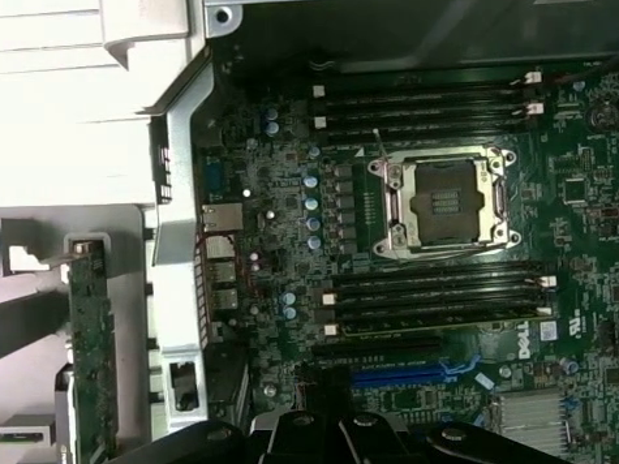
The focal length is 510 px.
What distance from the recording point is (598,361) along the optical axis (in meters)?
0.36

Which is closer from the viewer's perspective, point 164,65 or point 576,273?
point 164,65

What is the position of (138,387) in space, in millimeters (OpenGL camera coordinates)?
(-123, -112, -363)

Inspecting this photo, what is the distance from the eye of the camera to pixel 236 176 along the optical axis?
0.35m

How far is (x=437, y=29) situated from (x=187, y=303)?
199mm

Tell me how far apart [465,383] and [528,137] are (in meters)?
0.18

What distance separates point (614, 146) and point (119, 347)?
375 millimetres

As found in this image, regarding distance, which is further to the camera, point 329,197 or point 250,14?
point 329,197

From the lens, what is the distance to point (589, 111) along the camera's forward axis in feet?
1.16

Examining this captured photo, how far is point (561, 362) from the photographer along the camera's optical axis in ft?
1.19

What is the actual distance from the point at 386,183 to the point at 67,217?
8.86 inches

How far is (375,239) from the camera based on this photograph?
35.1 cm

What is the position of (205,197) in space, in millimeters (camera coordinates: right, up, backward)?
(-68, 23, -334)

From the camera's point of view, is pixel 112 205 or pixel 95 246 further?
pixel 112 205

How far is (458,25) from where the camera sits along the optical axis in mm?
276

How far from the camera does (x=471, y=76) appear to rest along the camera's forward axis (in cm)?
35.1

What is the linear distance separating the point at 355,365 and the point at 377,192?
0.12m

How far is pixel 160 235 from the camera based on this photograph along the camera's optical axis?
21.0 cm

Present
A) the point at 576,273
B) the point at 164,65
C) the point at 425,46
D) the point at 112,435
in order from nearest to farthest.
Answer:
the point at 164,65, the point at 425,46, the point at 112,435, the point at 576,273

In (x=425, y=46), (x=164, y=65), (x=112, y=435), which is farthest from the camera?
(x=112, y=435)

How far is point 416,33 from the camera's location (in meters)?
0.28

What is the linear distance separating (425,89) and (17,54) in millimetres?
289

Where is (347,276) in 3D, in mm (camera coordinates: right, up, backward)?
(25, -30, -348)
